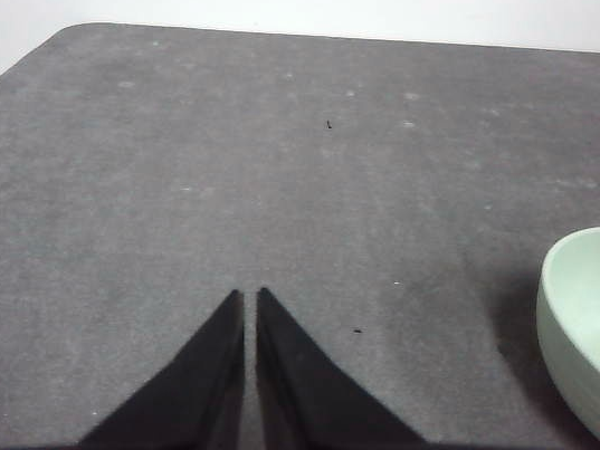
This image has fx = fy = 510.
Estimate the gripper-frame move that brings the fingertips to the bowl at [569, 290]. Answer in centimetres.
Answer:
Right 15.9 cm, down 7.0 cm, forward 11.6 cm.
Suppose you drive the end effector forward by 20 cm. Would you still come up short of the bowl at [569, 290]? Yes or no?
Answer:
No.
